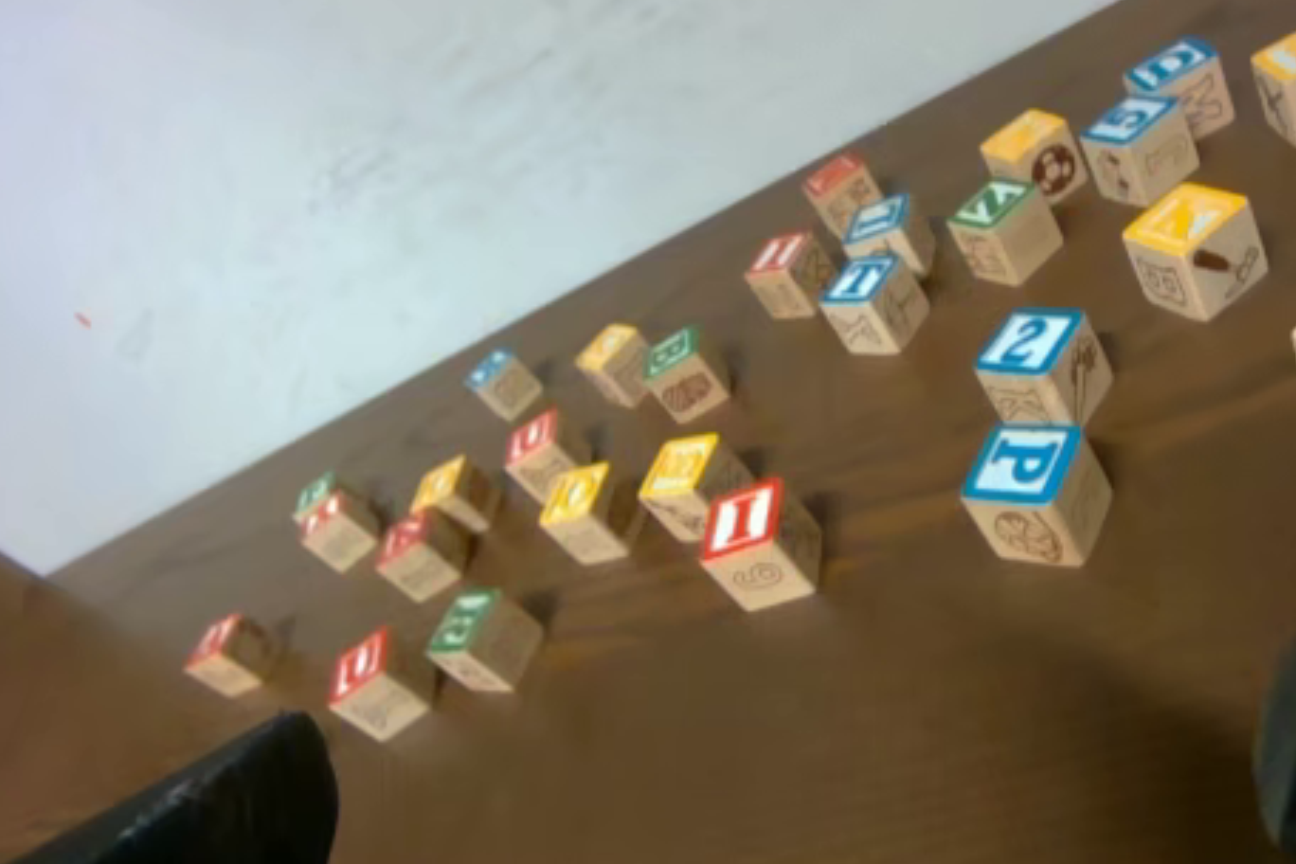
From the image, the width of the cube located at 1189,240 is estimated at 4.2 centimetres.
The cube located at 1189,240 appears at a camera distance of 29.7 centimetres.
